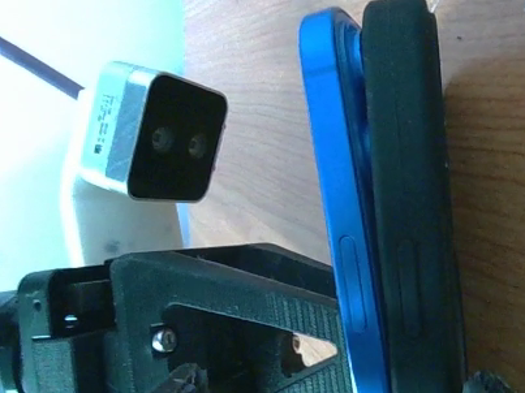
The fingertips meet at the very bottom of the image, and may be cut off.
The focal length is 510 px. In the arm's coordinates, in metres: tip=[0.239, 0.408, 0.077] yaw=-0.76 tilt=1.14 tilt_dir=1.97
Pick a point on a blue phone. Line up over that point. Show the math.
Blue phone: at (328, 34)
Spot straight below the gripper: (391, 374)
Gap right in the picture ~ -0.013 m
Gap up in the picture ~ 0.068 m
Picture right, in the arm's axes = (cos(yaw), sin(yaw)) = (cos(-0.76), sin(-0.76)) = (0.725, -0.689)
Picture up, in the arm's axes = (-sin(yaw), cos(yaw)) = (0.689, 0.725)
Move = gap right * picture right + gap up * picture up = -0.013 * (0.725, -0.689) + 0.068 * (0.689, 0.725) = (0.037, 0.058) m
New position = tip + move = (0.239, 0.408) + (0.037, 0.058) = (0.276, 0.466) m
Distance to move = sqrt(0.037**2 + 0.058**2) = 0.069 m
Lined up before the move (within 0.02 m)? 0.069 >= 0.02, so no
